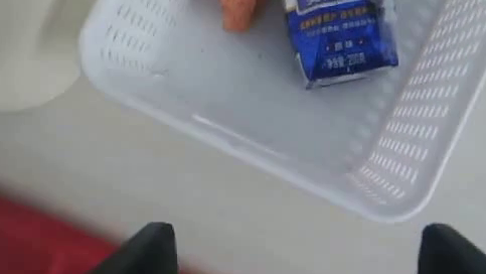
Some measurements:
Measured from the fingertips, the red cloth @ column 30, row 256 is 20cm away.
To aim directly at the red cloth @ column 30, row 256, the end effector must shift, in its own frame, down.
